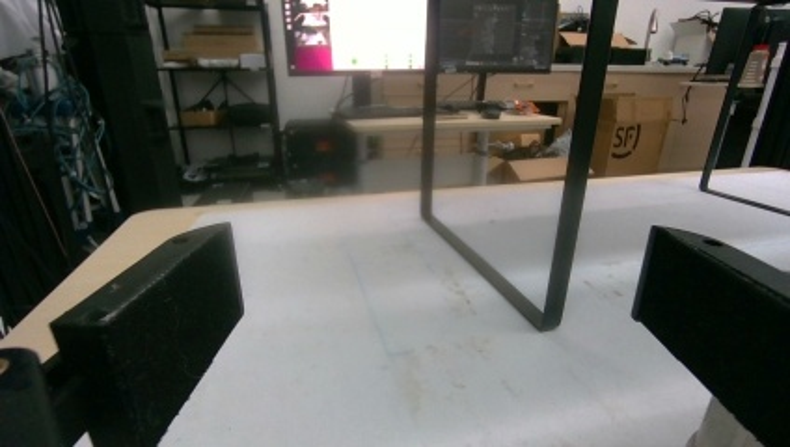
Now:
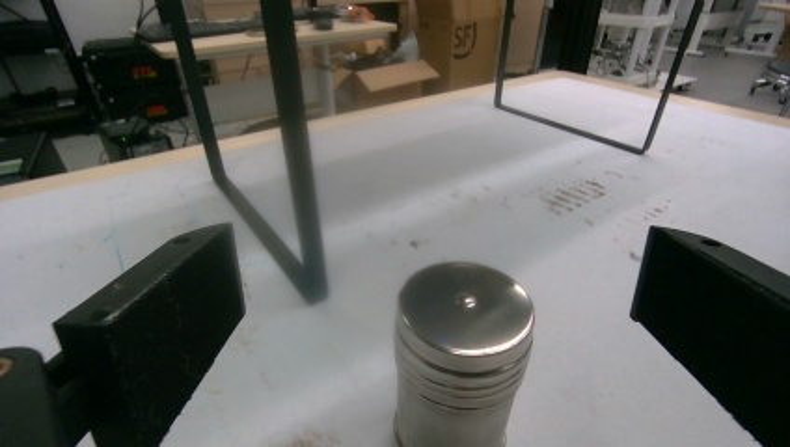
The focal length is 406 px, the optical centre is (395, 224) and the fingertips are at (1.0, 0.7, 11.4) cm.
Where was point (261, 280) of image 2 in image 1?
[483, 301]
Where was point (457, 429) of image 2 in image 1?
out of view
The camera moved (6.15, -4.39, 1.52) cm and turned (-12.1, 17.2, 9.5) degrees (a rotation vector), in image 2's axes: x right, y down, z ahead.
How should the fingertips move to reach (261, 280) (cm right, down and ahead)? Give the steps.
Match in image 1: (483, 301)
Lens distortion: small
Without the rotation = (483, 301) rotated by (12.1, -17.2, -9.5) degrees = (363, 208)
Shift in x = 363 - 261 = 102 px
Pixels from centre = 363 - 395 = -32 px
Depth = (focal length * move right - pixels from centre * move ahead) / shift = (406 * 6.15 - (-32) * 1.52) / 102 = (2496.9 - (-48.64)) / 102 = 2545.54 / 102 = 25.0 cm
Right of the camera = (x - centre x) * depth / focal length = (261 - 395) * 25.0 / 406 = -8.3 cm
Down from the camera = (y - centre y) * depth / focal length = (280 - 224) * 25.0 / 406 = 3.4 cm
From the fingertips = (right, down, depth) - fingertips = (-8.3, 3.4, 25.0) - (1.0, 0.7, 11.4) = (-9.3, 2.7, 13.6) cm
Would the fingertips close on that exact spot? no
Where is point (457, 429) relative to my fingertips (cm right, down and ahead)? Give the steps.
Match in image 1: out of view, so can't triangulate
Estimated depth ≈ 12.2 cm
Right of the camera = (x - centre x) * depth / focal length = (457 - 395) * 12.2 / 406 = 1.9 cm
Down from the camera = (y - centre y) * depth / focal length = (429 - 224) * 12.2 / 406 = 6.2 cm
From the fingertips = (right, down, depth) - fingertips = (1.9, 6.2, 12.2) - (1.0, 0.7, 11.4) = (0.9, 5.5, 0.8) cm
Would the fingertips close on that exact spot? no
